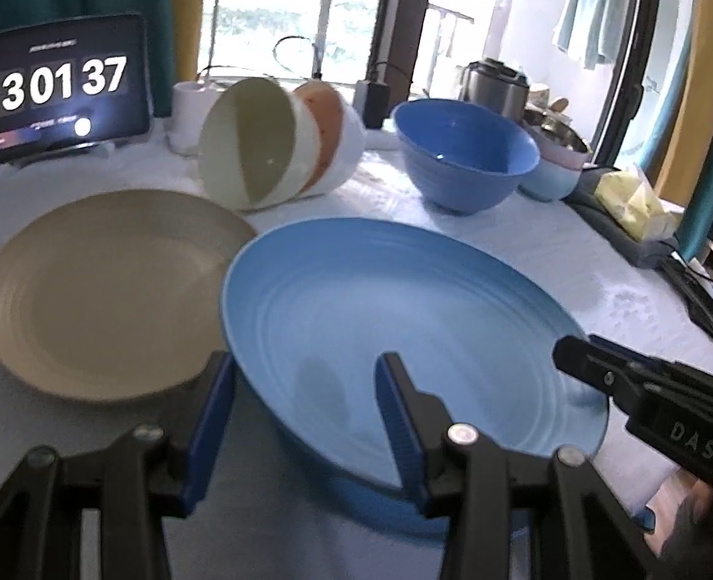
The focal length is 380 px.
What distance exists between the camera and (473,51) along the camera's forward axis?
196.3cm

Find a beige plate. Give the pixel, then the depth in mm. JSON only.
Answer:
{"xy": [108, 295], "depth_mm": 203}

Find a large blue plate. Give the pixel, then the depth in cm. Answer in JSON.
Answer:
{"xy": [397, 339], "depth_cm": 19.4}

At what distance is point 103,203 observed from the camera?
236 mm

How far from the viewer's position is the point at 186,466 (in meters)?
0.068

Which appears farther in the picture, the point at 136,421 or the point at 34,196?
the point at 34,196

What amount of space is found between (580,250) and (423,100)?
0.260m

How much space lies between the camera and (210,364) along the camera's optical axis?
0.342ft

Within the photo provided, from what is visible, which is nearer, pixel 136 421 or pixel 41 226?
pixel 136 421

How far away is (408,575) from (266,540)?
0.064 meters

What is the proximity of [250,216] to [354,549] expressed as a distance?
0.858 ft

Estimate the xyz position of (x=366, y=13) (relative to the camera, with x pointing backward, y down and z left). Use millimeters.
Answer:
(-1660, -1491, -111)

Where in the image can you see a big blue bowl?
(458, 160)

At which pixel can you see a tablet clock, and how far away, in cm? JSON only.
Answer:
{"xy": [55, 99], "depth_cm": 28.5}

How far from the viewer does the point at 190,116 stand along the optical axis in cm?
38.7

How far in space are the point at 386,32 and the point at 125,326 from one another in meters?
0.643

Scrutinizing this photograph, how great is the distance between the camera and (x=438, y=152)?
0.428 metres

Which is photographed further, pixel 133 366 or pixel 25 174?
pixel 25 174

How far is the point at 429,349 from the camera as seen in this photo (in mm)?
194

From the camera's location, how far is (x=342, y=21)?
1.668 meters

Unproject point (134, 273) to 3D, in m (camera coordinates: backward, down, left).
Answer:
(-0.222, -0.010, 0.148)
